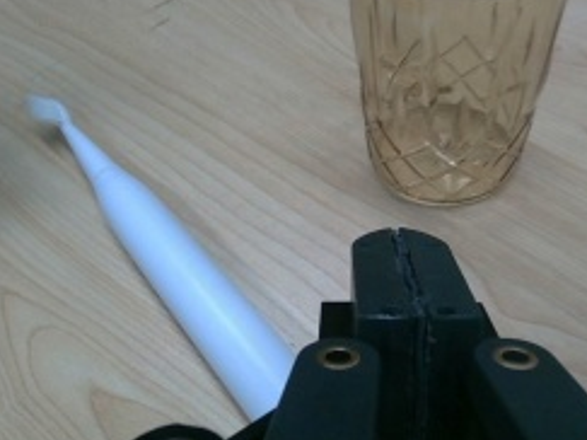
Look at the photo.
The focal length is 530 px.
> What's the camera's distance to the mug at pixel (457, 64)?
17.3 cm
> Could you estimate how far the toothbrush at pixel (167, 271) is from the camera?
20.7 cm
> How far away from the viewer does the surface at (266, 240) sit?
23.4 cm
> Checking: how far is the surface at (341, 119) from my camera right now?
27.4 cm
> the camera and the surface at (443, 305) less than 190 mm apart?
Yes
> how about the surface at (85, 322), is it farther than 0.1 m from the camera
Yes
